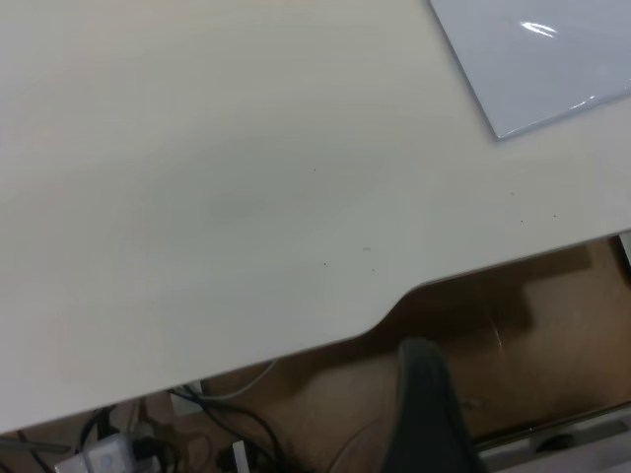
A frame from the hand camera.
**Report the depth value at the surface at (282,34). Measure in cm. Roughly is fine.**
Roughly 50 centimetres from the viewpoint.

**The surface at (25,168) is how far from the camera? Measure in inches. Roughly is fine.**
Estimated at 18 inches.

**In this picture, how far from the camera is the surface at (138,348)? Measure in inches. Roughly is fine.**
I'd say 17 inches.

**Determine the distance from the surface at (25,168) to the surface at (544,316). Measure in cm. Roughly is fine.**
My estimate is 111 centimetres.

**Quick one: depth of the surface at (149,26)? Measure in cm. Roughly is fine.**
The camera is 50 centimetres from the surface at (149,26).

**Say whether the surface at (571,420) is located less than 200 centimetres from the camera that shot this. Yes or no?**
yes

